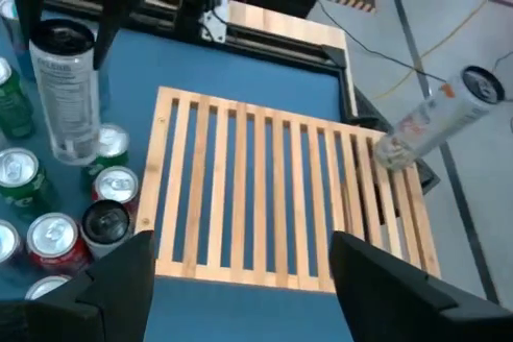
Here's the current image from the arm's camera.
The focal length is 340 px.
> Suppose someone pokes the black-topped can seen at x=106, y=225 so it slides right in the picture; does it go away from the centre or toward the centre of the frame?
Toward the centre.
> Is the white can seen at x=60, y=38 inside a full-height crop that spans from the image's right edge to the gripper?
No.
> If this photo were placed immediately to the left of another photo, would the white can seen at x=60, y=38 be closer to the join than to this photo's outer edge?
No.
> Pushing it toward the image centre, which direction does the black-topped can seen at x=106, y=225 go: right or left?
Right.
